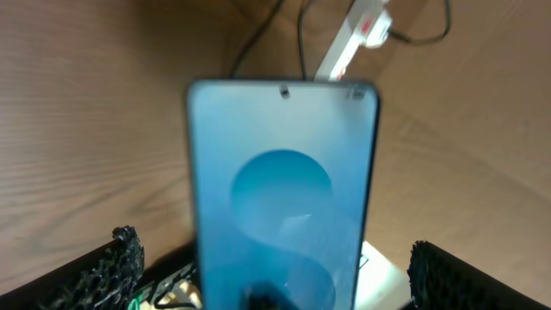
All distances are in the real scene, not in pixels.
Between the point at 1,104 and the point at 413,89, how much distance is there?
841 millimetres

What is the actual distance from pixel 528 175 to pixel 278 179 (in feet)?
2.740

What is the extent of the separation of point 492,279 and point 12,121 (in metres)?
0.238

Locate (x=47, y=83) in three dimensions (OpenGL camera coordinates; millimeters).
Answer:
(-138, 43, -170)

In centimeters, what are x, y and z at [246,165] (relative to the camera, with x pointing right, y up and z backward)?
(-1.1, -0.4, -10.7)

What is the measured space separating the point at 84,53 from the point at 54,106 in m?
0.040

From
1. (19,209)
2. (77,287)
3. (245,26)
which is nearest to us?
(77,287)

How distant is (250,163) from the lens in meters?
0.107

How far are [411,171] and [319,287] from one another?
79.3 cm

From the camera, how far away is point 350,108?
0.099 metres

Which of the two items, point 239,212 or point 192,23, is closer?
point 239,212

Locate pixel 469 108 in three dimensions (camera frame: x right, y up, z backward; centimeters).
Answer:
(49.8, 11.9, -71.7)

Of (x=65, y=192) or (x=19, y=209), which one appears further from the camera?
(x=65, y=192)

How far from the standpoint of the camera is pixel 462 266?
7.4 centimetres

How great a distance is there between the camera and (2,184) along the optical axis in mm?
186

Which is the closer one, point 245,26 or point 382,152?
point 245,26

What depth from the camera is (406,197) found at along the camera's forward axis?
84.4 centimetres

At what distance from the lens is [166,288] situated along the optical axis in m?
0.453

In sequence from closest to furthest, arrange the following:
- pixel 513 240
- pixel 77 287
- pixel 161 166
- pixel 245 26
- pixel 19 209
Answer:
pixel 77 287, pixel 19 209, pixel 245 26, pixel 161 166, pixel 513 240

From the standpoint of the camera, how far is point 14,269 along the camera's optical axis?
9.35 inches

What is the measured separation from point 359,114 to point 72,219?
272 mm

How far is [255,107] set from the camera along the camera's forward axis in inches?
3.92

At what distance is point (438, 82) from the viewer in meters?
0.746
